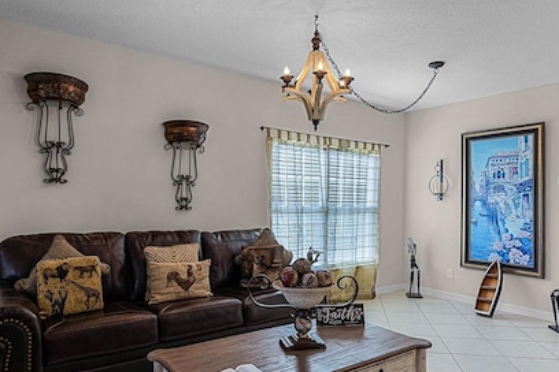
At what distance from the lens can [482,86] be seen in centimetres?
455

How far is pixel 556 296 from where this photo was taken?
402 cm

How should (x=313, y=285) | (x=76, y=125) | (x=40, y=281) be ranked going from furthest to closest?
(x=76, y=125)
(x=40, y=281)
(x=313, y=285)

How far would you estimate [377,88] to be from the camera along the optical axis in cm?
467

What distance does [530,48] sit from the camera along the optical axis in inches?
135

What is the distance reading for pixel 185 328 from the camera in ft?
9.48

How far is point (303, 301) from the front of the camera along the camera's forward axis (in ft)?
6.80

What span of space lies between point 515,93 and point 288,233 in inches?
124

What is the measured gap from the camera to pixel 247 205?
4.40 meters

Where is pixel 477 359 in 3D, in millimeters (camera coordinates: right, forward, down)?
(1659, 3302, 1448)

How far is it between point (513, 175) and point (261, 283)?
128 inches

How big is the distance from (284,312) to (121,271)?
137cm

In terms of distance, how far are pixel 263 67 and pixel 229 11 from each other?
47.2 inches

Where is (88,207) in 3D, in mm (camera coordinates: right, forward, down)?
(-1610, 3500, 180)

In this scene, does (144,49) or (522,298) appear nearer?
(144,49)

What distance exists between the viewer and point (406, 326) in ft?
13.6

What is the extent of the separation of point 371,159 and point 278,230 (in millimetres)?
1796

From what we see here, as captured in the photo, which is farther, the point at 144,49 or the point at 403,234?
the point at 403,234

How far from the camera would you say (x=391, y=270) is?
5709 mm

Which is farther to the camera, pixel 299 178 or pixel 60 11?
pixel 299 178

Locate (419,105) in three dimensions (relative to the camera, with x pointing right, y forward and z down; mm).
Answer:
(1953, 5506, -1109)

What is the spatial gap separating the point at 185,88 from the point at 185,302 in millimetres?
2095

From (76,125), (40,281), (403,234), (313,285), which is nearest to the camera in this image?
(313,285)
